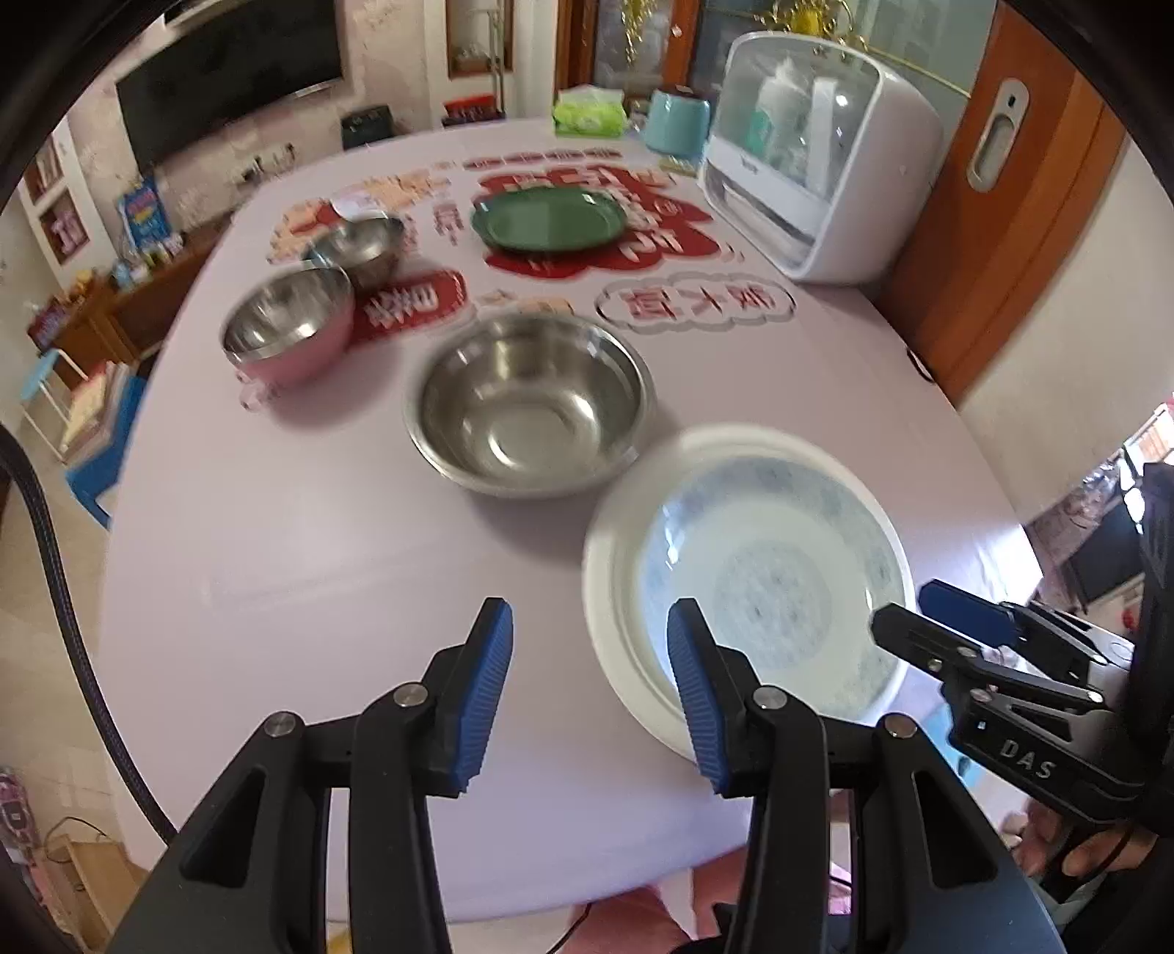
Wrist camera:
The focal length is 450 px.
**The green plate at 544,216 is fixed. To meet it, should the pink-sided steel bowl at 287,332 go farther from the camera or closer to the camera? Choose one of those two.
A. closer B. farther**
B

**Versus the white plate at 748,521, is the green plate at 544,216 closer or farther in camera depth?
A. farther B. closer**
A

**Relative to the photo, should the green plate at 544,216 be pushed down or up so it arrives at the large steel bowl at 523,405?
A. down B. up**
A

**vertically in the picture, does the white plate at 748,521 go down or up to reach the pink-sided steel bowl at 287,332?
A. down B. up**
B

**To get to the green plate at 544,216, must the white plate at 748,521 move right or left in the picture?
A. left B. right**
A

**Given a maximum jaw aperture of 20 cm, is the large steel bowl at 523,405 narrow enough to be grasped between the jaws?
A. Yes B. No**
A

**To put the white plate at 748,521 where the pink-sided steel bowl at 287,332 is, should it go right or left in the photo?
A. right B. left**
B

